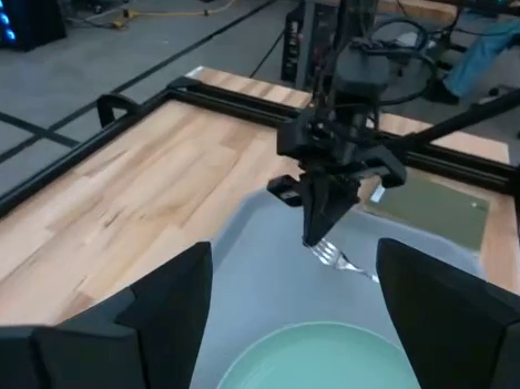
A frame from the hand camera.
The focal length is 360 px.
- find the forward offset of the metal utensil near (332,257) from the fingertips along the gripper's pointing direction
A rough figure will do. Don't use digits.
- Thirty-two centimetres.
- Am I, at my fingertips, closer than 20 centimetres to the plate near (317,355)?
- No.
- Up or down, going by the wrist camera, to point the end effector at the metal utensil near (332,257)?
- Down.
